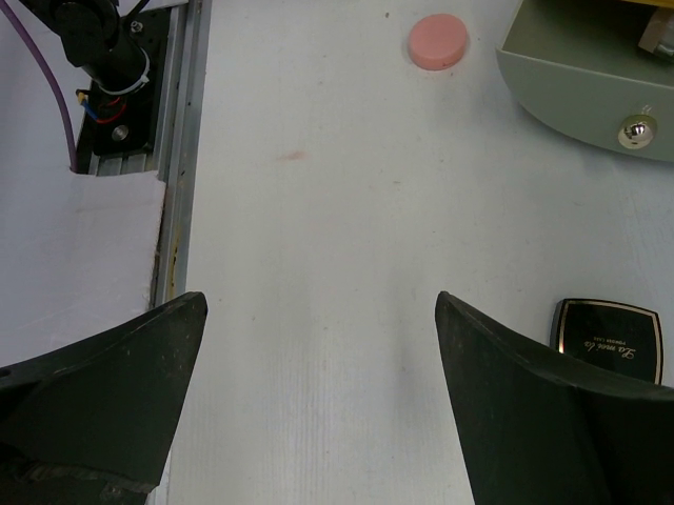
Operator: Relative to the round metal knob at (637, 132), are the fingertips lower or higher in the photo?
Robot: Lower.
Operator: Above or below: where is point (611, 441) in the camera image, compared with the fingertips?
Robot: Below.
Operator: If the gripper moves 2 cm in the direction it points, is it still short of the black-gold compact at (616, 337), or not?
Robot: Yes.
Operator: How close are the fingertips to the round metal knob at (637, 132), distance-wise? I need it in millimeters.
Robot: 270 mm.
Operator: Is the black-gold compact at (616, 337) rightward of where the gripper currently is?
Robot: Yes.
